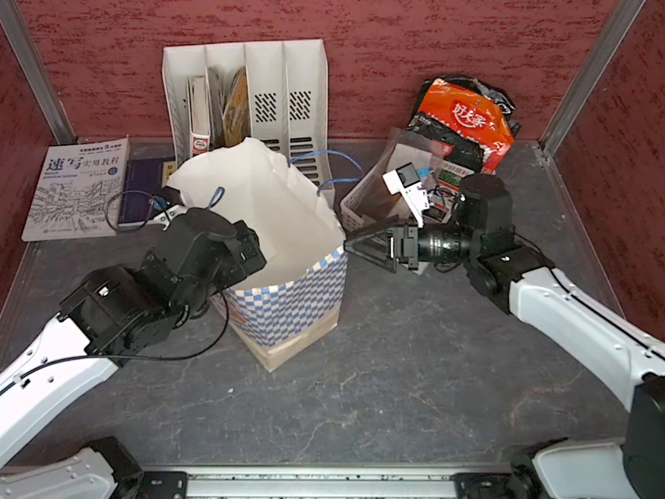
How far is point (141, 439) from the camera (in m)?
0.810
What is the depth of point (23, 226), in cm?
105.5
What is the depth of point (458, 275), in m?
1.003
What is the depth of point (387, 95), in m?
1.171
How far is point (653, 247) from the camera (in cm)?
92.2
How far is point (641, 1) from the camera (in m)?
0.955
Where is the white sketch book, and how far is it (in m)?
(79, 189), 1.117 m
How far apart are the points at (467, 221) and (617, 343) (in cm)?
22.7
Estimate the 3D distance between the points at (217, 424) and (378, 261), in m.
0.396
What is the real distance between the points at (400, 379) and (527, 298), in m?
0.367
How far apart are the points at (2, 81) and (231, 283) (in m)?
0.700
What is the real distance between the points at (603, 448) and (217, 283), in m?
0.463
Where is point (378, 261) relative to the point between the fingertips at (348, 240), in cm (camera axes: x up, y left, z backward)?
-2.1, -3.1, 6.8
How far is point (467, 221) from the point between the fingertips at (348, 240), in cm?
17.2
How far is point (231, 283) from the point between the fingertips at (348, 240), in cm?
21.0
